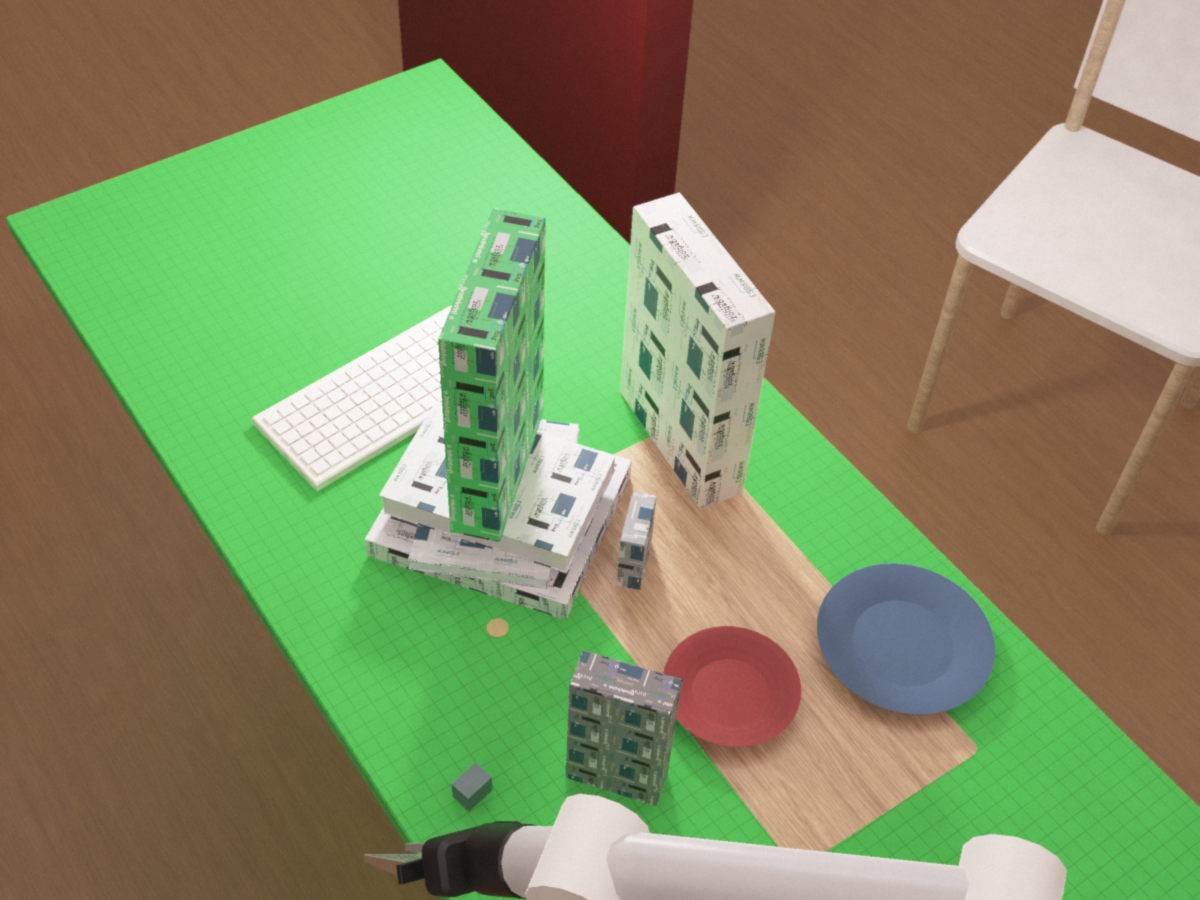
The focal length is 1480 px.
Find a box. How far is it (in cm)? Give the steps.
Position in the image: (620, 727)
Edges: (568, 712), (672, 743)
Span in pixels = √((672 − 568)² + (743 − 712)²) = 109 px
True span ≈ 9.9 cm
Depth = focal length × true span / span in pixels = 1480 × 9.9 / 109 = 134.4 cm
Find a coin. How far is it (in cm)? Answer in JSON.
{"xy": [497, 628], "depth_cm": 155.3}
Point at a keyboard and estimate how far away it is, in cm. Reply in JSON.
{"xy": [358, 407], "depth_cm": 172.6}
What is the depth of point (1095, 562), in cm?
256.2
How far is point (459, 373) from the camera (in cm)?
134.4
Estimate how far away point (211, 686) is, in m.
2.34
